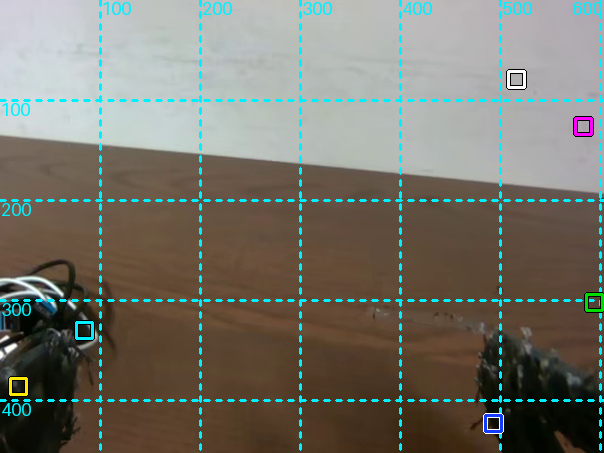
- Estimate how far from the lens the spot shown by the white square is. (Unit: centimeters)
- The depth is 51.7 cm.
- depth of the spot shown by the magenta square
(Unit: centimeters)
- Maybe 53.5 cm.
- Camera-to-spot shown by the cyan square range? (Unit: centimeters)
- Approximately 29.7 cm.
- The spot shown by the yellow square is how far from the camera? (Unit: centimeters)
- It's 7.1 cm away.
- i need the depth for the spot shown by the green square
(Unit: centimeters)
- Estimated at 38.0 cm.
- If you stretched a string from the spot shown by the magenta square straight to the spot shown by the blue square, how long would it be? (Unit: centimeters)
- Best guess: 56.3 cm.
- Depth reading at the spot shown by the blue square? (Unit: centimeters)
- The depth is 9.4 cm.
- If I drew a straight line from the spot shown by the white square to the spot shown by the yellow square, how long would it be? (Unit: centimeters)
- It's about 58.4 cm.
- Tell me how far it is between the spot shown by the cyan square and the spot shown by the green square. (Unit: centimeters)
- About 43.0 cm apart.
